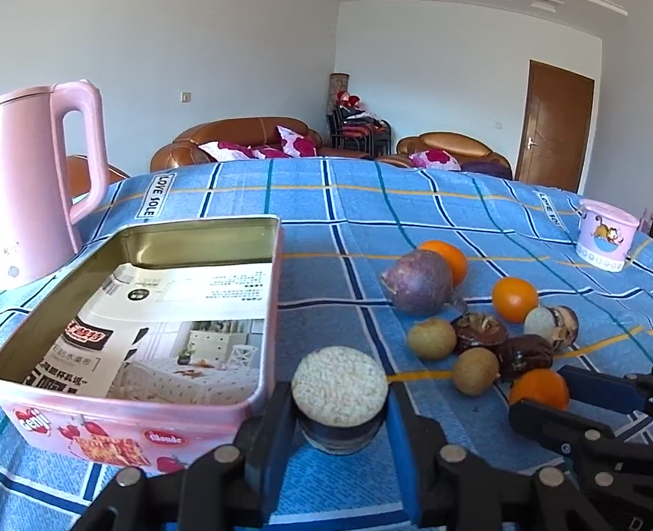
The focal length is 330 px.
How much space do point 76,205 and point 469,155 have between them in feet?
12.515

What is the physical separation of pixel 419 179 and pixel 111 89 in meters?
2.390

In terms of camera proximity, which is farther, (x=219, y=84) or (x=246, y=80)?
(x=246, y=80)

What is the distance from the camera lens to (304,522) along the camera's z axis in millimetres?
97

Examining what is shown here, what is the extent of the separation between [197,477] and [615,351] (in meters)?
0.290

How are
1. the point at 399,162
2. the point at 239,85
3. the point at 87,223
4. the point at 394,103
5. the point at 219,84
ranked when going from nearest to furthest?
the point at 87,223 < the point at 219,84 < the point at 239,85 < the point at 399,162 < the point at 394,103

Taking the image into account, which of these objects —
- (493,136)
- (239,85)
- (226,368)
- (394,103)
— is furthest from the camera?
(394,103)

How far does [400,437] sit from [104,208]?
47.5 centimetres

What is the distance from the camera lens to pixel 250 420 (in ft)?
0.307

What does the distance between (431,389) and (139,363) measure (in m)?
0.169

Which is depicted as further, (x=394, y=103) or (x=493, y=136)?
(x=394, y=103)

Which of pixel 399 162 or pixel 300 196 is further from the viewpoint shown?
pixel 399 162

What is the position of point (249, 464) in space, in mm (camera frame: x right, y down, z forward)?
(-20, 48, 70)

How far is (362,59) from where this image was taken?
12.814 feet

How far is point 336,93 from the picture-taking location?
395.1 cm

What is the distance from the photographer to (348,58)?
3.983 meters

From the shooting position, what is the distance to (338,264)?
293 millimetres

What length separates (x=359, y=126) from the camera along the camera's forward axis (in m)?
3.744

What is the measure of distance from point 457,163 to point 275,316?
3.540 metres

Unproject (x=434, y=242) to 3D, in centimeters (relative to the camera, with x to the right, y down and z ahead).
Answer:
(8.7, -2.0, 26.0)

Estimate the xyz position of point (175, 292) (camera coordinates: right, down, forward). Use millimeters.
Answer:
(-120, 18, 243)

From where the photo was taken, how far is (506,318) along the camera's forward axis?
0.729 ft

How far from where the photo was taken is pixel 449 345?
17.8 centimetres
